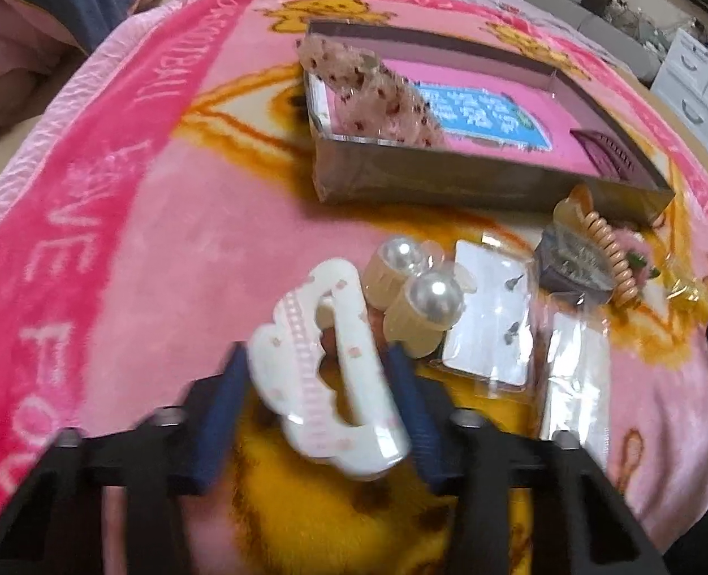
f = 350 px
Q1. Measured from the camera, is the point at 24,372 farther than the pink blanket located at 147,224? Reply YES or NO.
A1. NO.

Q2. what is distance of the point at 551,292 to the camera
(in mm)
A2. Approximately 158 mm.

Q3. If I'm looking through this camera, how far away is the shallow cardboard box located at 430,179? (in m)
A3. Approximately 0.166 m.

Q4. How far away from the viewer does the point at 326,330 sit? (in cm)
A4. Approximately 12.0 cm.

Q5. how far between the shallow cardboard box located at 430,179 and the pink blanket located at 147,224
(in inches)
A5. Approximately 5.8 in.

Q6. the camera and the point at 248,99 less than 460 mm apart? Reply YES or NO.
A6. YES.

